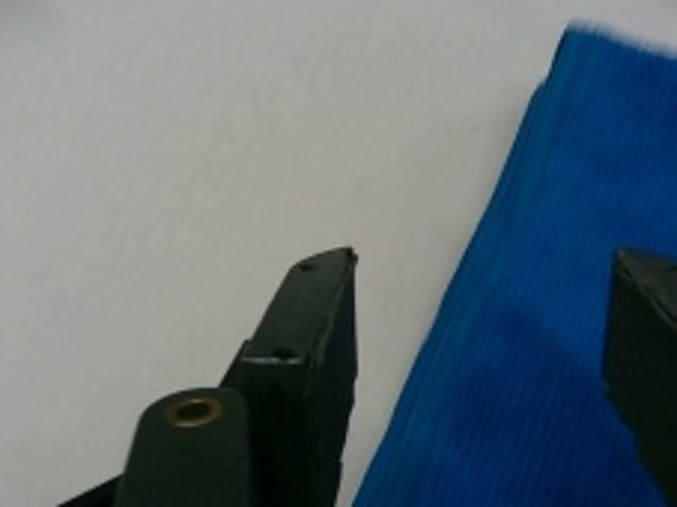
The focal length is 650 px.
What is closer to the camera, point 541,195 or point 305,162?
point 541,195

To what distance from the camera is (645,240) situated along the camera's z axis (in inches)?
5.70

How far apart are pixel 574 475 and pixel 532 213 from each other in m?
0.061

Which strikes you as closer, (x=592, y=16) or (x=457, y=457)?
(x=457, y=457)

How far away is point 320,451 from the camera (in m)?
0.071

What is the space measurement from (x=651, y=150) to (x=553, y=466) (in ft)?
0.272

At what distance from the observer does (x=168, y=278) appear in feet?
0.567

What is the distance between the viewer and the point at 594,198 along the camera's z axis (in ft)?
0.499

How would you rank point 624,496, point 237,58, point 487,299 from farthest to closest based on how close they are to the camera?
point 237,58 → point 487,299 → point 624,496

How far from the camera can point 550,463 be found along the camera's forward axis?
12.6 cm

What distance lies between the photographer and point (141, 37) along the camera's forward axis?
225 millimetres

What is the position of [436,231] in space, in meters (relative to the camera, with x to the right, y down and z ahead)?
(0.025, -0.006, 0.163)

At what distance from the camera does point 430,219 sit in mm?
166

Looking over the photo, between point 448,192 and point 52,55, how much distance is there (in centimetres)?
14.6

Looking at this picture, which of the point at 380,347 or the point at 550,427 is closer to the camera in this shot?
the point at 550,427

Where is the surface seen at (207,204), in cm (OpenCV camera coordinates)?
(-3.5, -1.3, 18.3)

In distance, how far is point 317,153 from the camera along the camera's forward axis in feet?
0.605

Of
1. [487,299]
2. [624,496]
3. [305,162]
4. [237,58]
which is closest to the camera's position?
[624,496]

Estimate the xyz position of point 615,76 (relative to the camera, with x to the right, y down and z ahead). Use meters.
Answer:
(0.074, -0.047, 0.164)

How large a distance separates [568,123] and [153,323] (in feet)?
0.382

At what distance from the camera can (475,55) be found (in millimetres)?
191

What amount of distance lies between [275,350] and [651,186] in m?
0.118

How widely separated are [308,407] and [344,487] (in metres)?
0.076
